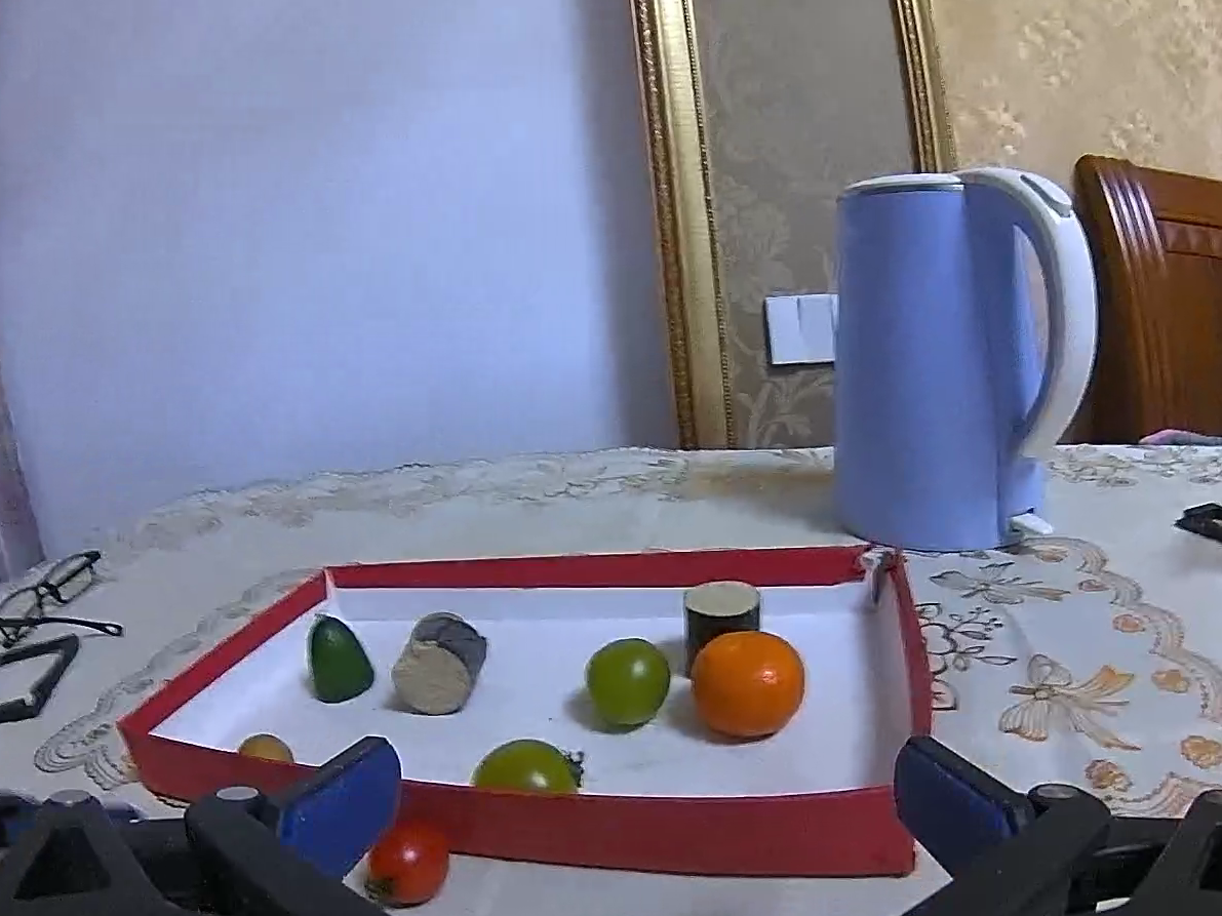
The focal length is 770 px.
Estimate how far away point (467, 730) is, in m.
0.31
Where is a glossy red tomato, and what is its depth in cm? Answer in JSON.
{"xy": [409, 855], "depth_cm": 21.3}
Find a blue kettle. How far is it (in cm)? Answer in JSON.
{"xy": [951, 406], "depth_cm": 42.2}
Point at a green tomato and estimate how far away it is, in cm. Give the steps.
Pixel: (626, 675)
Edge pixels: (611, 643), (649, 720)
Apparent size = √((649 − 611)² + (720 − 643)²) = 86 px
Real size ≈ 3.4 cm
Distance from the camera = focal length × real size ÷ apparent size = 770 × 3.4 ÷ 86 = 30.4 cm
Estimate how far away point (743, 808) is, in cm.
20.3
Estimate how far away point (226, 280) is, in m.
1.01
